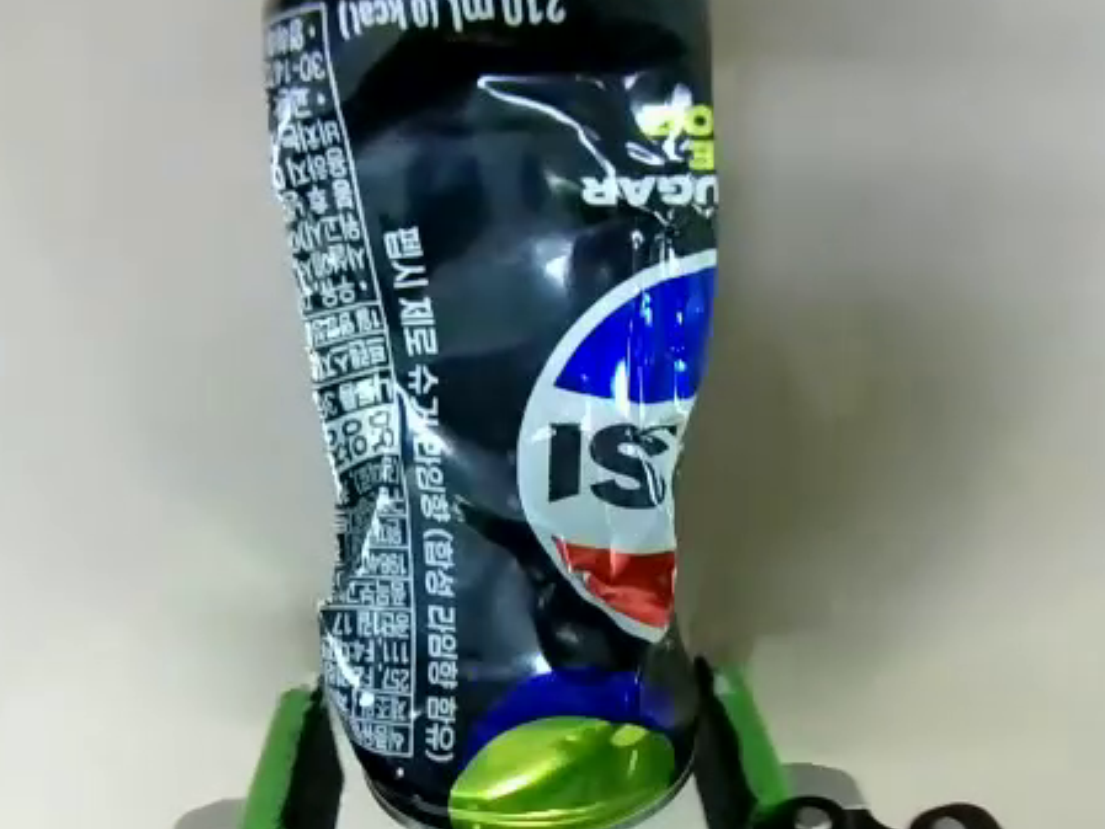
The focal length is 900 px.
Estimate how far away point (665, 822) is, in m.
0.166
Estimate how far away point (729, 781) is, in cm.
11.6
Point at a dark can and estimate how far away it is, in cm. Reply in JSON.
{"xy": [490, 75], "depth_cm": 8.1}
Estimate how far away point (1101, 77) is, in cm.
10.0
